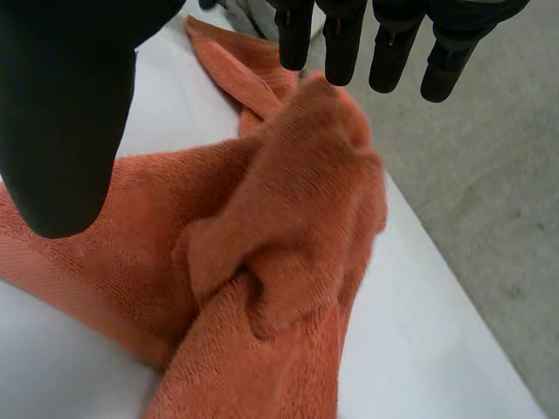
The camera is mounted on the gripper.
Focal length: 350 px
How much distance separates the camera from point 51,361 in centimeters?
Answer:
14.4
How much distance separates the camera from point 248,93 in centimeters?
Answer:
42.7
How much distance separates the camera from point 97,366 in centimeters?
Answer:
15.4
